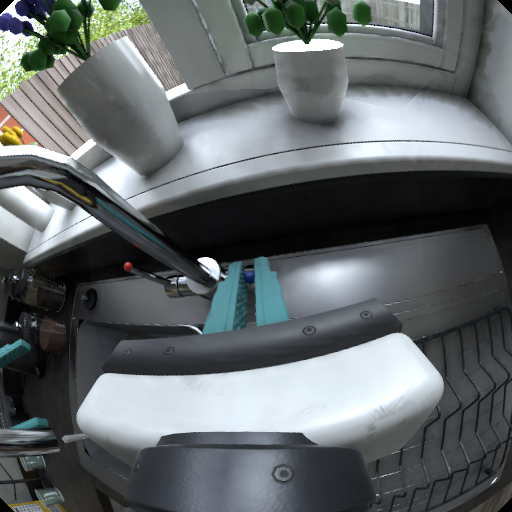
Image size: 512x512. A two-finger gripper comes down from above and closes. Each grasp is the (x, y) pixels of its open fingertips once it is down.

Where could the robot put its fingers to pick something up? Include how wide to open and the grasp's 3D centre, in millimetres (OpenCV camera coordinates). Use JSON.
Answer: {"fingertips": [[86, 314], [94, 284]], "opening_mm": 73, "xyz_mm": [-374, 98, 370]}

